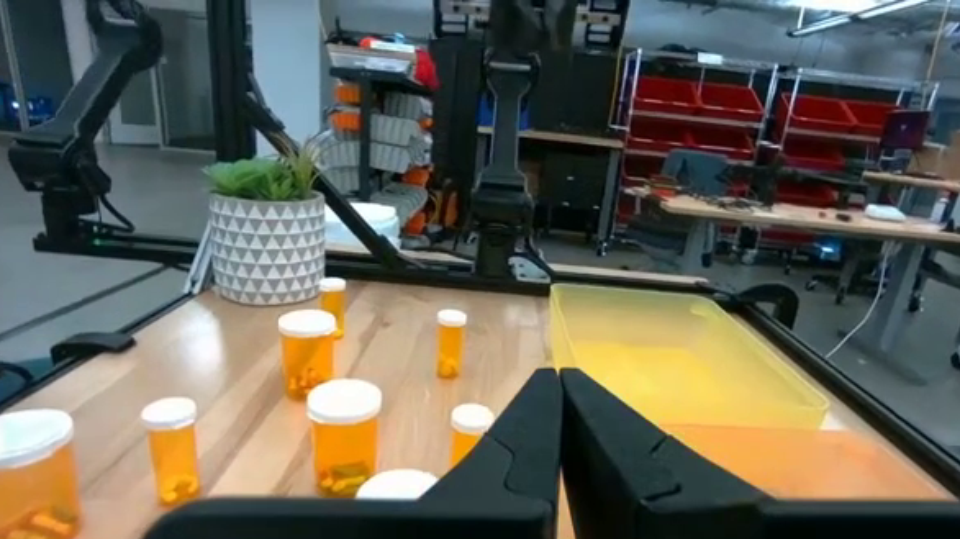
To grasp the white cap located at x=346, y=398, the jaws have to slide left.
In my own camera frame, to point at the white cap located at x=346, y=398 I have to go down.
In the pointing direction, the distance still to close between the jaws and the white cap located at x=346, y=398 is 19.1 cm.
